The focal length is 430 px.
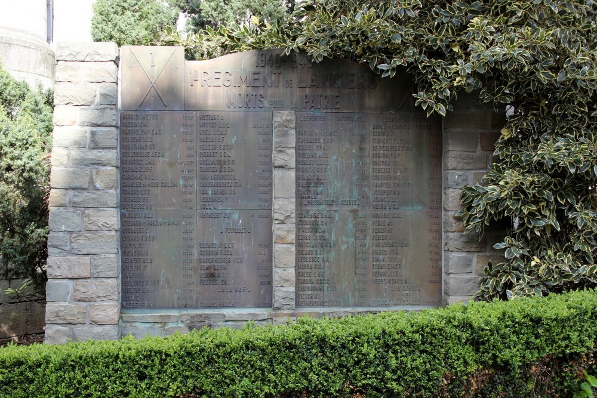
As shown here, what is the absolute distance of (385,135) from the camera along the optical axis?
455 centimetres

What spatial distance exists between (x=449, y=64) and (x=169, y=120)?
2.92m

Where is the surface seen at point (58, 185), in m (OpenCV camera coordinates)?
(-2.31, -0.13, 4.12)

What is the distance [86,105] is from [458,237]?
3.97m

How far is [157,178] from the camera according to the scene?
4406 millimetres

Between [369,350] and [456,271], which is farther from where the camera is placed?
[456,271]

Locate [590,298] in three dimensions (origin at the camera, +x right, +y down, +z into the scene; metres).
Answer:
(2.54, 0.86, 3.72)

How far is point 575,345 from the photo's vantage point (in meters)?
3.53

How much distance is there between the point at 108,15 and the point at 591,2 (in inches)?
299

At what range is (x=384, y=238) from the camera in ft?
14.9

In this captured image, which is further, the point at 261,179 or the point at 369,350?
the point at 261,179

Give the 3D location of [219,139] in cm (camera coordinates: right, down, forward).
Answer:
(-82, -62, 445)

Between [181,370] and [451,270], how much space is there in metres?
2.82

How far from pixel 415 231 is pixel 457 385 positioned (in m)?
1.62

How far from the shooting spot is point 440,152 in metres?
4.60

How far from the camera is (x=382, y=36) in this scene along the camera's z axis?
416 cm

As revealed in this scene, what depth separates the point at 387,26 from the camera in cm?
409

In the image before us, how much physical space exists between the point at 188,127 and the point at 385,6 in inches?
92.3

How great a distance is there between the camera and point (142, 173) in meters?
4.40

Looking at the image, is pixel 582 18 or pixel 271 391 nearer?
pixel 271 391

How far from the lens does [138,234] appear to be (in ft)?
14.4
